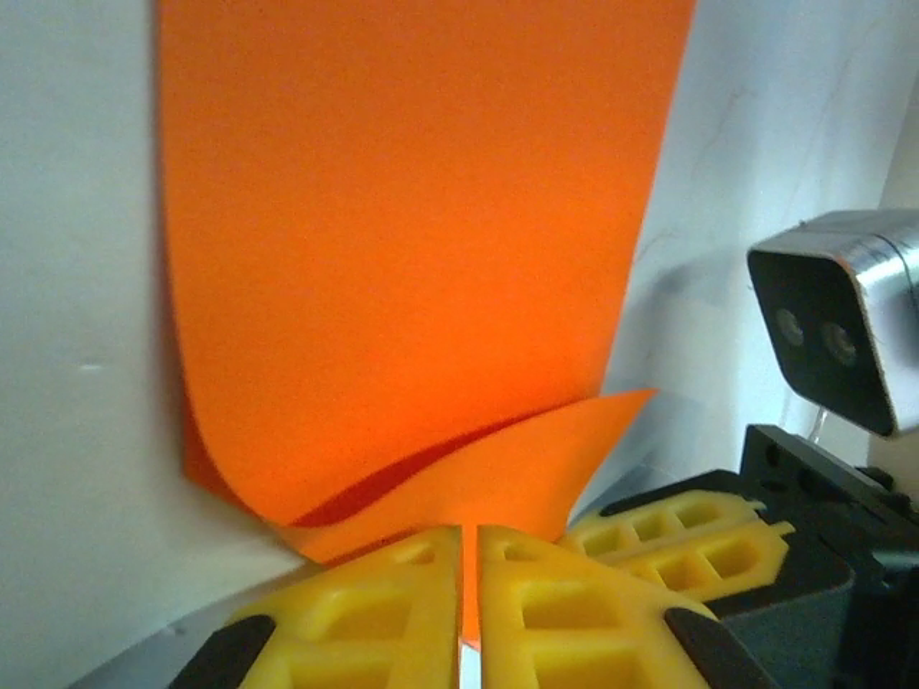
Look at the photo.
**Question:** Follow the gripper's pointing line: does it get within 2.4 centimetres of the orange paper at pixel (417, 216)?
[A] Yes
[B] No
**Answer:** B

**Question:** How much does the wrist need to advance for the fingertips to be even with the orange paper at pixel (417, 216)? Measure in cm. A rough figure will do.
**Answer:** 1 centimetre

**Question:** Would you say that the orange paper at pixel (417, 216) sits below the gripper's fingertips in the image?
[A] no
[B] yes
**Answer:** A

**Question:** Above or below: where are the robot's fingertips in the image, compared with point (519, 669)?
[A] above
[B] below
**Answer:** A

